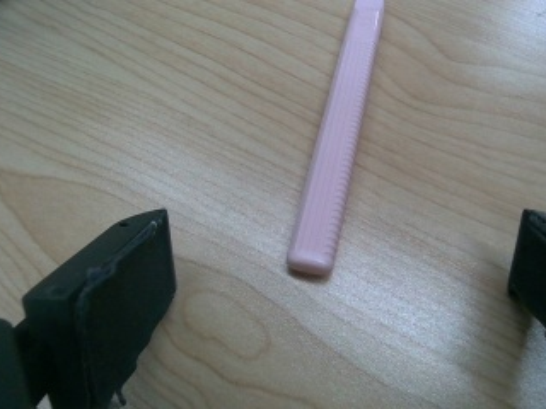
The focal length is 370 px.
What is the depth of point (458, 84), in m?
0.133
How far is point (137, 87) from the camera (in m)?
0.134
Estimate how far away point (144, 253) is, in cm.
7.2
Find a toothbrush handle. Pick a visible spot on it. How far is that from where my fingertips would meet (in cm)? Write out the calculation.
Where the fingertips would meet: pixel (337, 225), depth ≈ 11.2 cm
Toothbrush handle: pixel (328, 171), depth ≈ 11.1 cm
Forward = object depth - fingertip depth = 11.1 - 11.2 = -0.1 cm
Right of the fingertips ≈ -0.3 cm
Down from the fingertips ≈ -1.6 cm
Distance = sqrt(forward^2 + right^2 + down^2) = sqrt((-0.1)^2 + (-0.3)^2 + (-1.6)^2) = 1.6 cm
